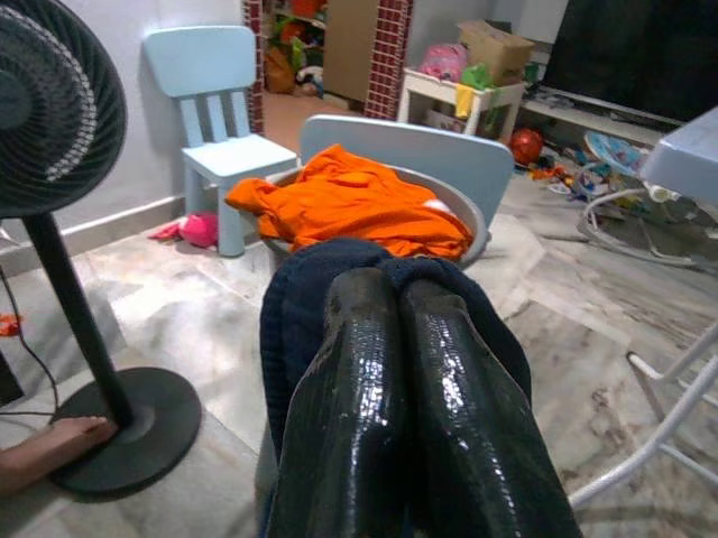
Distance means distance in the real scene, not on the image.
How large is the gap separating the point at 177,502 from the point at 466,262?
2.239 feet

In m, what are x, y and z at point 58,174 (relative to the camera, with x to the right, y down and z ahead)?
(-0.351, -0.109, 0.519)

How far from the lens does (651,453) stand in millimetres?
869

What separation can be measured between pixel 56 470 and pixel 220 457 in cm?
28.6

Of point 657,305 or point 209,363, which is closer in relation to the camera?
point 209,363

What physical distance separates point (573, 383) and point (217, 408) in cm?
84.3

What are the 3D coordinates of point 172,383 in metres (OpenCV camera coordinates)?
(-0.411, 0.244, 0.970)

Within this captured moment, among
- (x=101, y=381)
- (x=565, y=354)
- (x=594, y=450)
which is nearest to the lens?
(x=101, y=381)

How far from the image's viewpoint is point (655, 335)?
1302 millimetres

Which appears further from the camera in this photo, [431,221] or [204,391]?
[204,391]

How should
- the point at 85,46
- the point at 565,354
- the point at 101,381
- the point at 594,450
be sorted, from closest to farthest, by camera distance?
the point at 85,46, the point at 101,381, the point at 594,450, the point at 565,354

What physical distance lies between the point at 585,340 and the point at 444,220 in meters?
0.910

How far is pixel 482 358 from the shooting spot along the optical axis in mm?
66

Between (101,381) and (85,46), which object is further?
(101,381)

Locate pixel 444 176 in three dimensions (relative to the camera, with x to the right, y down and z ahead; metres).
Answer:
(0.130, -0.151, 0.746)

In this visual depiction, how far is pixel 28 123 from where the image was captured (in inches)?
19.34

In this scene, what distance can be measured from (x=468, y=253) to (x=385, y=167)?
0.807 feet

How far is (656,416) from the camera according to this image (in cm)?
107.5

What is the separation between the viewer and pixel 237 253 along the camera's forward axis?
4.520 ft

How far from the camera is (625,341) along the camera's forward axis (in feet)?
4.172

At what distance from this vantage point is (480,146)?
72.5 cm

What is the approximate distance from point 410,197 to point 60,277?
0.533m

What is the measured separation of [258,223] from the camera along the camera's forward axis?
52.7cm
